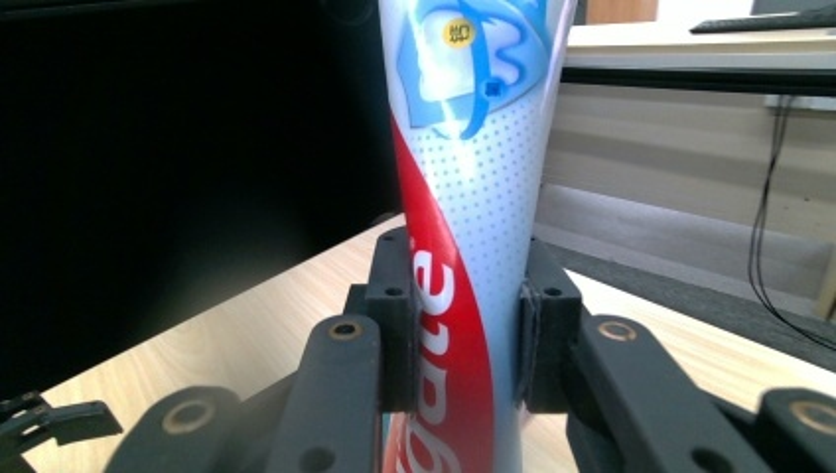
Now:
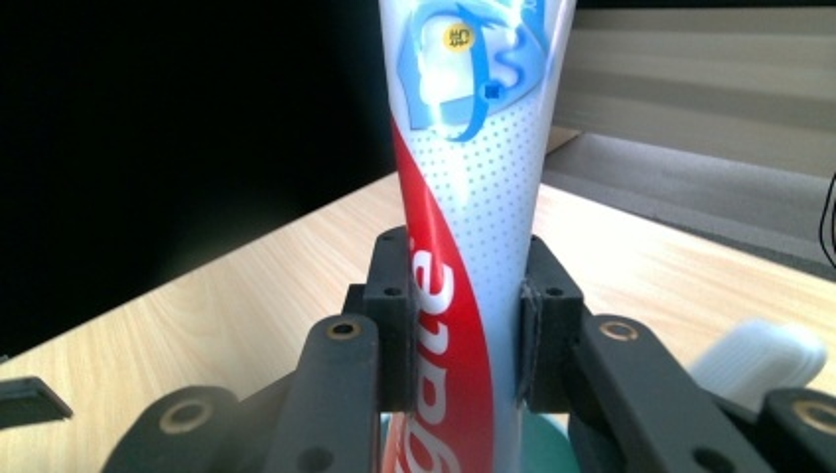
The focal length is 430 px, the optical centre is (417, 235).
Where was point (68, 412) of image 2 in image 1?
[120, 429]
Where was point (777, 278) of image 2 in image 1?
[668, 320]
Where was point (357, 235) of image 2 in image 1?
[338, 287]
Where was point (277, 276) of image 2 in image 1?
[267, 322]
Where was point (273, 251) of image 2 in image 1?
[263, 300]
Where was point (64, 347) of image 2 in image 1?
[77, 388]
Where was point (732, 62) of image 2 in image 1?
[669, 125]
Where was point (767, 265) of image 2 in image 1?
[662, 309]
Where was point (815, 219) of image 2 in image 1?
[746, 261]
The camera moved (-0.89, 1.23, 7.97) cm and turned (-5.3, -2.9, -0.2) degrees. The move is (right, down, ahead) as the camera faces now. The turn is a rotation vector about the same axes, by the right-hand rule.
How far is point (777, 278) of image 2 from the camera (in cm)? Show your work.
Match in image 1: (668, 320)
Lens distortion: small
With the camera's turn undone = (668, 320) rotated by (5.3, 2.9, 0.2) degrees = (694, 282)
Shift in x = 694 - 777 = -83 px
Pixels from centre = 694 - 417 = 277 px
Depth = (focal length * move right - pixels from centre * move ahead) / shift = (430 * (-0.89) - 277 * 7.97) / (-83) = (-382.7 - 2207.69) / (-83) = -2590.39 / (-83) = 31.2 cm
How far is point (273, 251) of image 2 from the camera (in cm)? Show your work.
Match in image 1: (263, 300)
Lens distortion: small
With the camera's turn undone = (263, 300) rotated by (5.3, 2.9, 0.2) degrees = (288, 259)
Shift in x = 288 - 273 = 15 px
Pixels from centre = 288 - 417 = -129 px
Depth = (focal length * move right - pixels from centre * move ahead) / shift = (430 * (-0.89) - (-129) * 7.97) / 15 = (-382.7 - (-1028.13)) / 15 = 645.43 / 15 = 43.0 cm
